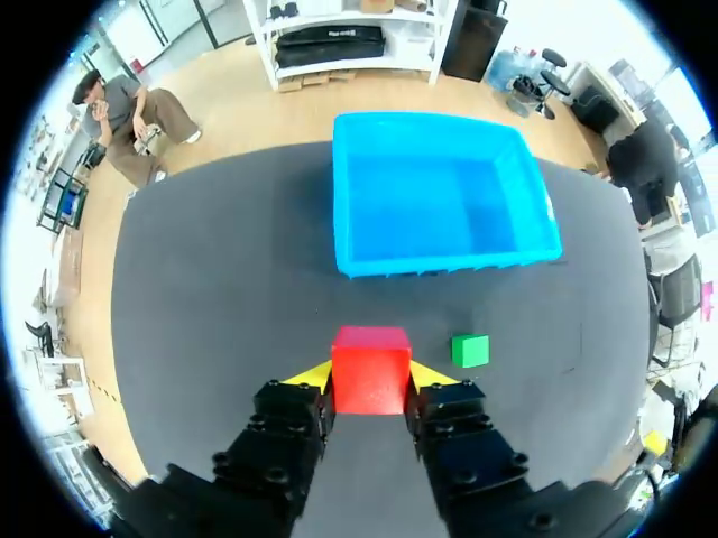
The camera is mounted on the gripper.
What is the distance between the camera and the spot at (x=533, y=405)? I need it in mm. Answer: ~224 millimeters
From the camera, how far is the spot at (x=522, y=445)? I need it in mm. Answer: ~212 millimeters
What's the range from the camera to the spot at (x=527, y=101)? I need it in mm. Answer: ~1063 millimeters
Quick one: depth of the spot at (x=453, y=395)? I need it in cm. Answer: ~7.7 centimeters
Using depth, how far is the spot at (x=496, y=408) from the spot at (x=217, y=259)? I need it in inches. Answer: ~15.2 inches
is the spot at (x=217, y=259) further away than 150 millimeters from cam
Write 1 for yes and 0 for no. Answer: 1
